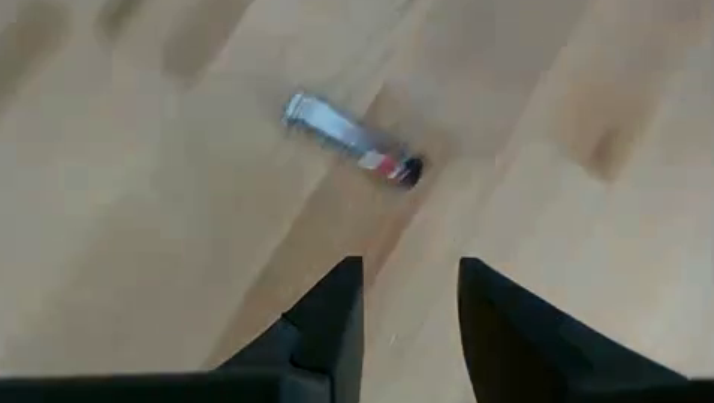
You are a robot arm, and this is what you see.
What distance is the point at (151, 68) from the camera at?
12.5 centimeters
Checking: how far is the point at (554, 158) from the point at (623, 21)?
5.3 centimeters
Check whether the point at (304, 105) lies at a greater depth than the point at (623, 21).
no
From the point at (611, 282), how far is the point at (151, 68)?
15.6 centimeters
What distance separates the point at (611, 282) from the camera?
16.2 centimeters
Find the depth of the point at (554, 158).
15.4 centimeters
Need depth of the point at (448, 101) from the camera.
14.4 centimeters
